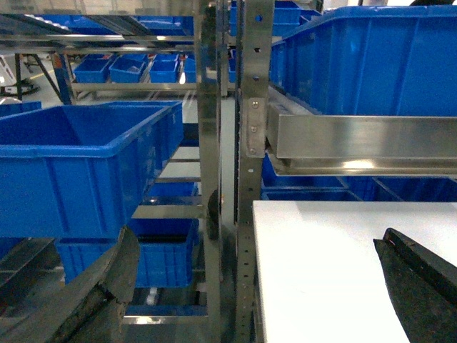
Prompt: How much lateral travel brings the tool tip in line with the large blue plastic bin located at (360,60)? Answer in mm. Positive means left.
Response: -178

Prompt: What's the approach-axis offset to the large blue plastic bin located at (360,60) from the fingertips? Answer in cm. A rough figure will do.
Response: 37

